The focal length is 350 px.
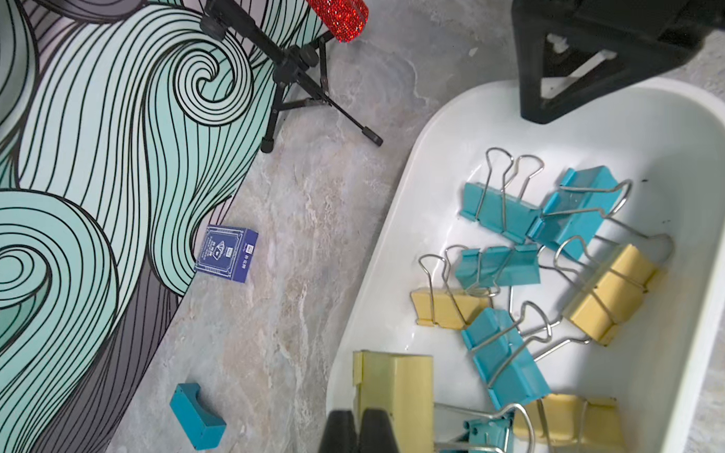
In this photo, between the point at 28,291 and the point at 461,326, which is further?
the point at 28,291

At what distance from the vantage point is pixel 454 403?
24.1 cm

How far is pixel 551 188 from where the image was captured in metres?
0.246

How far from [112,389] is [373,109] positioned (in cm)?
51.7

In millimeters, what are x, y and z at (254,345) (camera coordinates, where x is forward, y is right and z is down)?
(378, -117, 121)

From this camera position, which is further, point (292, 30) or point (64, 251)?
point (292, 30)

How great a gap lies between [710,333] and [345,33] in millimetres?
321

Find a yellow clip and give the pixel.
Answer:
[399, 396]

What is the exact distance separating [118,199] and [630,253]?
0.513m

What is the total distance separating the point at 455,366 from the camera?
247 millimetres

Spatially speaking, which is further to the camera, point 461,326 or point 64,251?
point 64,251

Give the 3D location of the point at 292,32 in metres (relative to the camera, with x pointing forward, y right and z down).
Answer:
(0.510, -0.102, -0.264)

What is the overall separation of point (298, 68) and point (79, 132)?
0.847 ft

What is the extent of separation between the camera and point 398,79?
0.374 m

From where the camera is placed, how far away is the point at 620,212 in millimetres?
221

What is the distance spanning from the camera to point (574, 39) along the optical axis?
0.141 m

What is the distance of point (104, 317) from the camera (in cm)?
46.1

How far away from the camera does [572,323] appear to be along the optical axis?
8.56 inches
